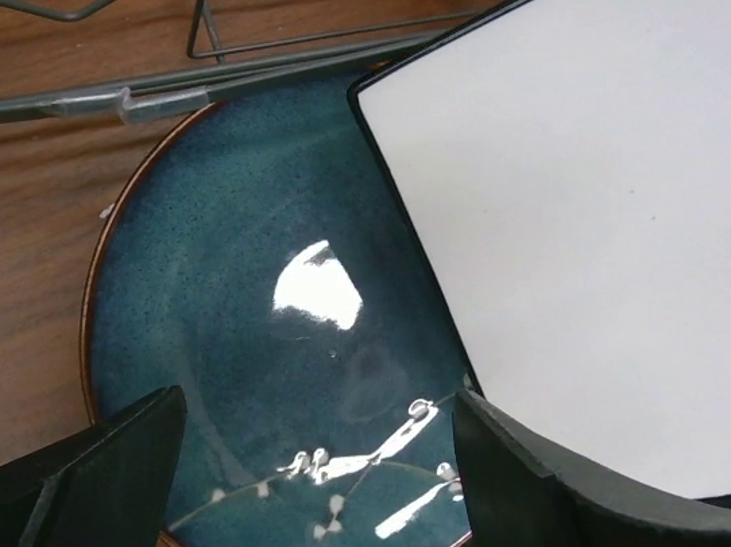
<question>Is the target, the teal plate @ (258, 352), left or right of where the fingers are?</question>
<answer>left</answer>
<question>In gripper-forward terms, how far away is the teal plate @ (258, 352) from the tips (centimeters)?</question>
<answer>5.1</answer>
